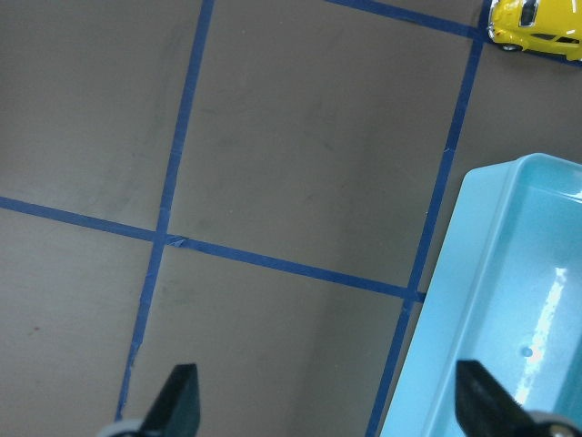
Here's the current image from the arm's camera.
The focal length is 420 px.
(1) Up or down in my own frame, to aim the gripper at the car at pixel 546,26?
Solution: up
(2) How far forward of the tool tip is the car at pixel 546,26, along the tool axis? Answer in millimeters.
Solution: 200
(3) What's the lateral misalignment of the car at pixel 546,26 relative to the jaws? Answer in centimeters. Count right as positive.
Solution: 19.1
